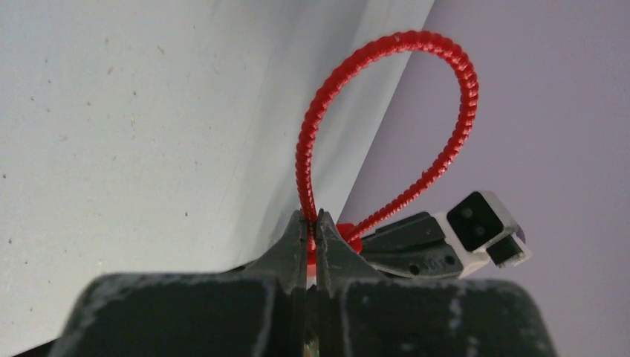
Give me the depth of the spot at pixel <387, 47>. About 10.0 centimeters.
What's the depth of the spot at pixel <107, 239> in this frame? About 25.4 centimeters.
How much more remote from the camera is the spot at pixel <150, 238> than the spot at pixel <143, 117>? About 5.8 centimeters.
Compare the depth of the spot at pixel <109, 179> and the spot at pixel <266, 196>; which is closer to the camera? The spot at pixel <109, 179>.
